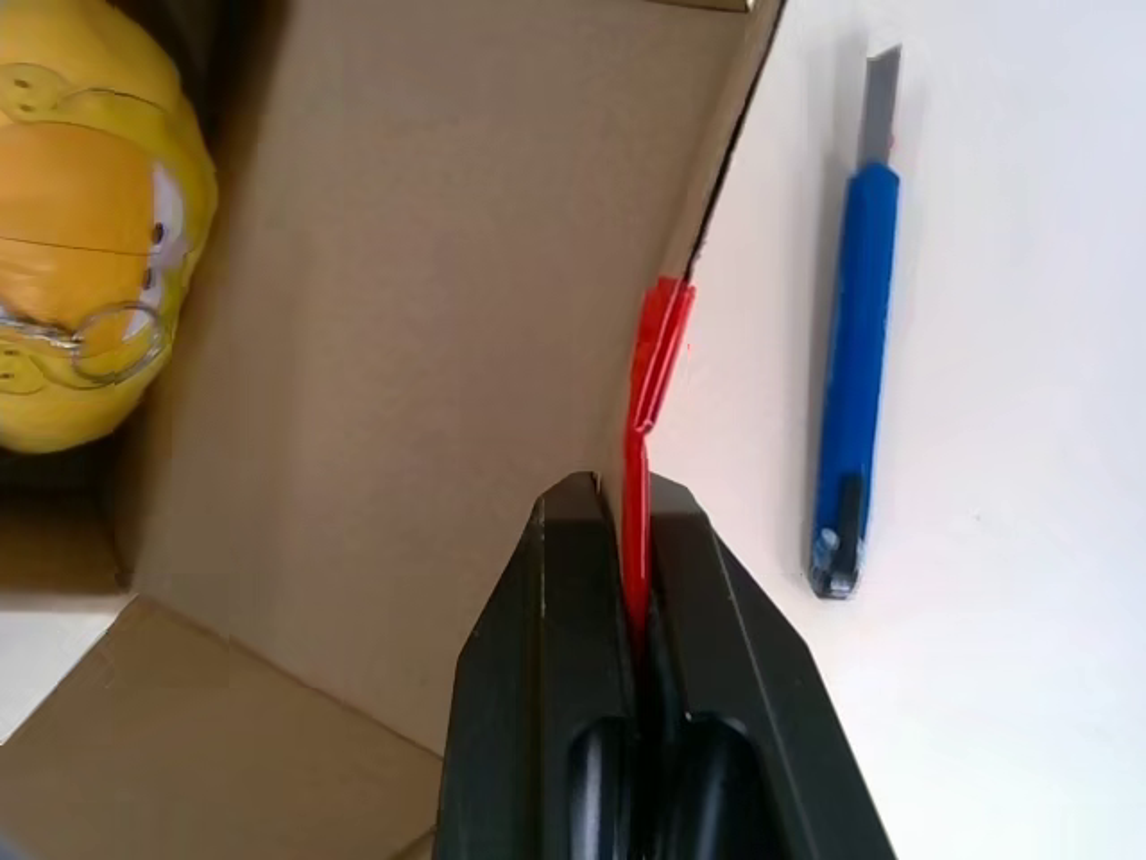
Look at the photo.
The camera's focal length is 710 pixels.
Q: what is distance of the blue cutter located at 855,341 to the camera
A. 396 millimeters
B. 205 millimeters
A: B.
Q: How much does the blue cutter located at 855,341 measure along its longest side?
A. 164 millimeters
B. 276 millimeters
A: A.
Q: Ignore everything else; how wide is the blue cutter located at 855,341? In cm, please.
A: 1.5 centimeters
